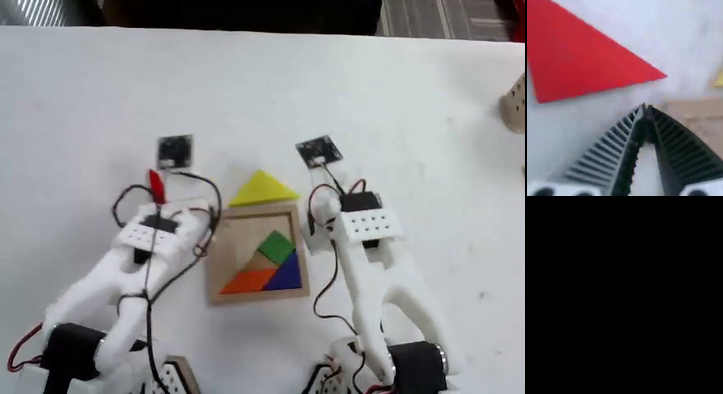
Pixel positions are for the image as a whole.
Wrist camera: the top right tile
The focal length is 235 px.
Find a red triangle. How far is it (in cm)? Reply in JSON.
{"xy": [571, 52], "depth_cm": 12.0}
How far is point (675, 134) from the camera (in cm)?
10.3
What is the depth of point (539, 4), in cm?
11.9
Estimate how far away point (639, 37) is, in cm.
13.4
